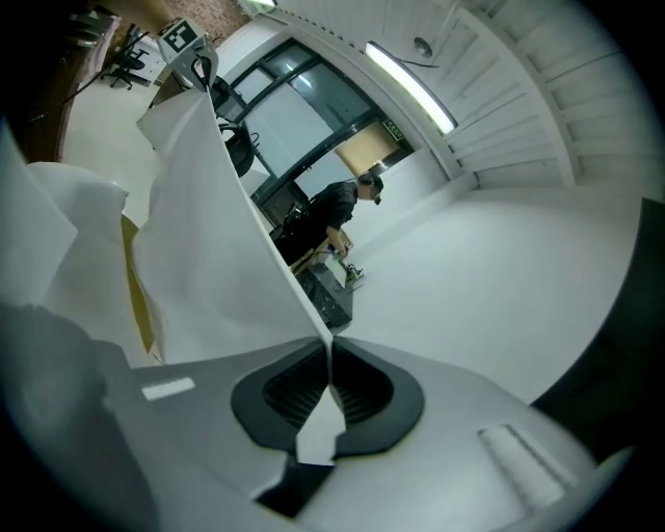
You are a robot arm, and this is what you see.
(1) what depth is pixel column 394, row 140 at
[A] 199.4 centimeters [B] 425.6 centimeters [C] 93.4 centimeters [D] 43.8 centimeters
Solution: [A]
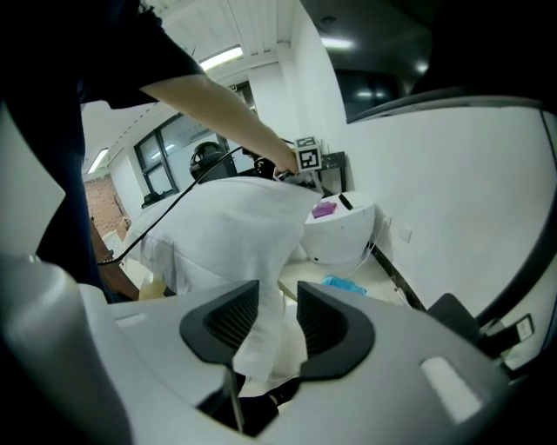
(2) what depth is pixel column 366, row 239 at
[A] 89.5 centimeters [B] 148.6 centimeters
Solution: [A]
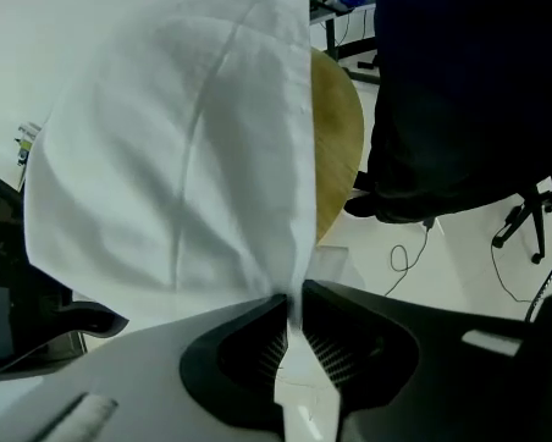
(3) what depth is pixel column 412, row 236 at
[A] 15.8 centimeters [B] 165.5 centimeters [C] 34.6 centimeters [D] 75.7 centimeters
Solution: [D]
